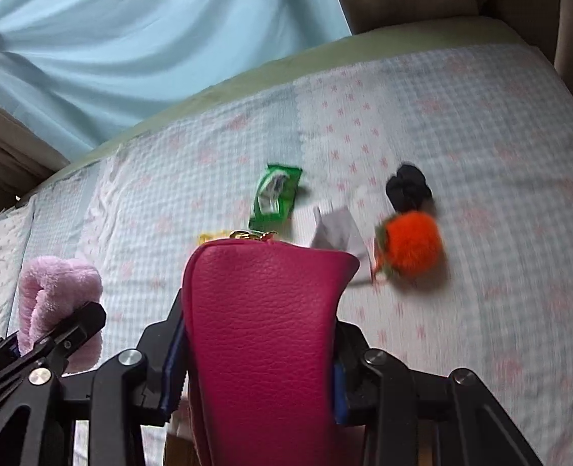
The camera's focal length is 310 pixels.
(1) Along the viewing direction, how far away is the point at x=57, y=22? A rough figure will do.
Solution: 59 centimeters
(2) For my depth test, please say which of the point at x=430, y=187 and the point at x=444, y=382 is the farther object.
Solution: The point at x=430, y=187
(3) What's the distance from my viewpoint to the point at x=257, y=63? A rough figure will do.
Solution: 86 centimeters
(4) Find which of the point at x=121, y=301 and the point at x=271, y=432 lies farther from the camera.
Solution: The point at x=121, y=301
